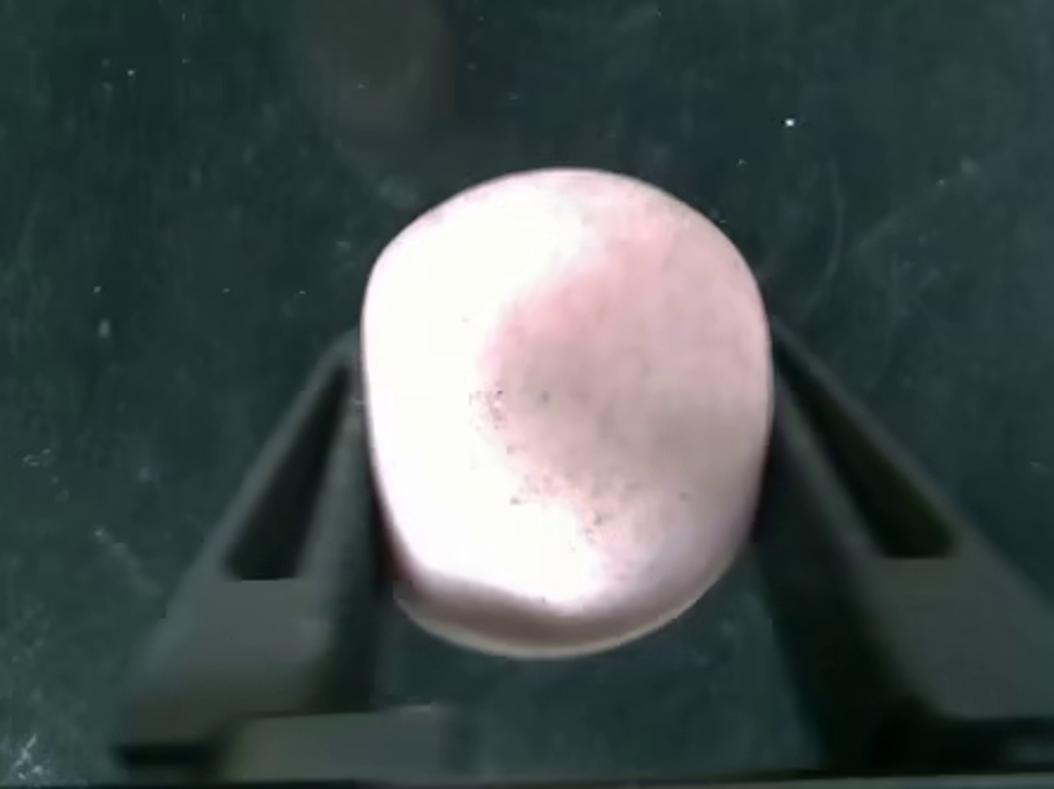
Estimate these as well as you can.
the pale pink rounded bar width: 4.6 cm
lens-to-pale pink rounded bar distance: 8.1 cm
